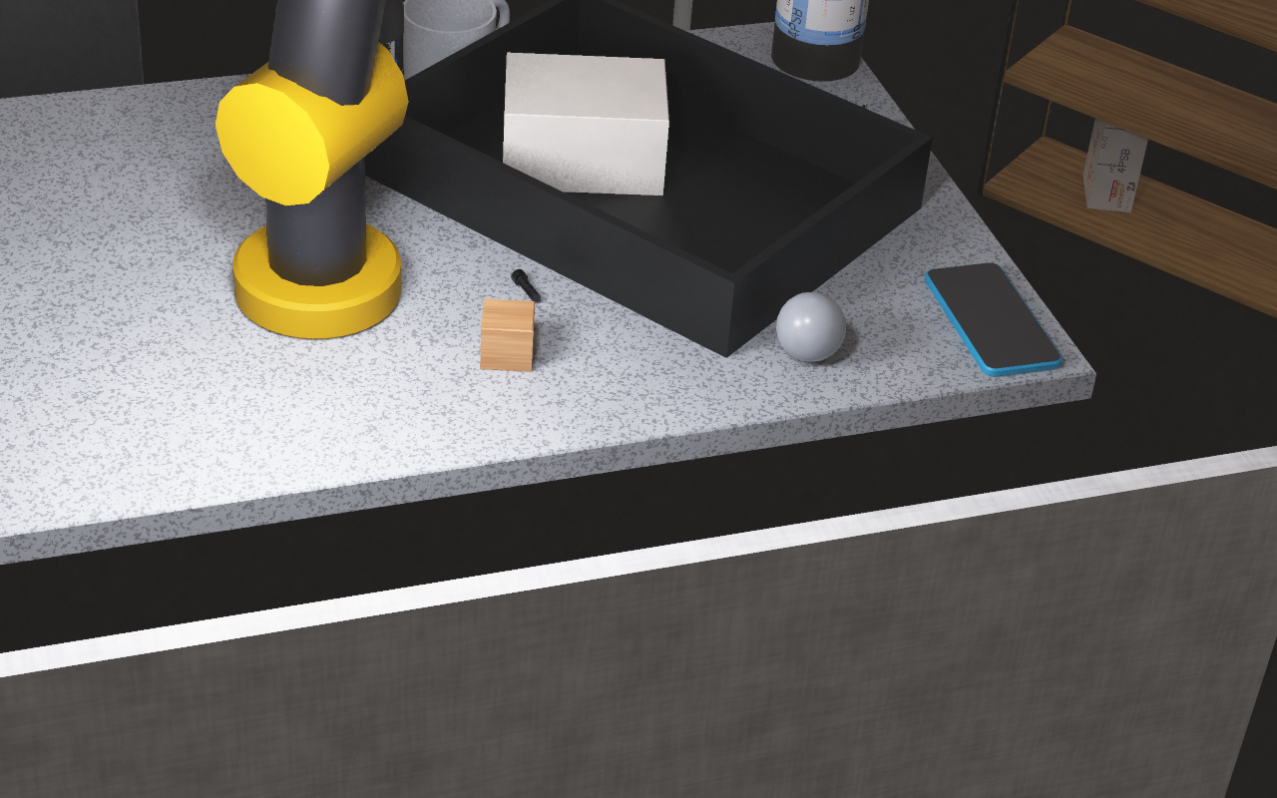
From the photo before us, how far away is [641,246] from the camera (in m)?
1.89

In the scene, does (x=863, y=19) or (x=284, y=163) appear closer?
(x=284, y=163)

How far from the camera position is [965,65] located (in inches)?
150.32

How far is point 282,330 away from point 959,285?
573 millimetres

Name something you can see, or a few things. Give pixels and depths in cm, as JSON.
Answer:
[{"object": "ball", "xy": [811, 326], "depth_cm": 185.0}, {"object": "box", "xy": [588, 122], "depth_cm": 201.3}]

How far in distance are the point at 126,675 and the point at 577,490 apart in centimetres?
154.1

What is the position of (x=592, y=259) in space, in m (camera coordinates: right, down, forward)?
(-0.039, -0.116, 1.930)

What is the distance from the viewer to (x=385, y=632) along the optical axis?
56.31 inches

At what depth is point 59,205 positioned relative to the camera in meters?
2.00

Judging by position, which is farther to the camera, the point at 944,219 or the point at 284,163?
the point at 944,219

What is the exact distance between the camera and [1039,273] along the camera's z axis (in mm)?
3353

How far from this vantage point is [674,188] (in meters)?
2.08

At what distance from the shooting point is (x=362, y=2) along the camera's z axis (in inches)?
67.14

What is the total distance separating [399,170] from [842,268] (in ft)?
1.30

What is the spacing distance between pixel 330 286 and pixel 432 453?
19.1 centimetres

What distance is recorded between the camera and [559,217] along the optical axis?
1.93 meters

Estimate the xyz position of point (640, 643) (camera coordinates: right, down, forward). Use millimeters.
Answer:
(2, 160, 1506)

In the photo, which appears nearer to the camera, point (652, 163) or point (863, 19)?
point (652, 163)
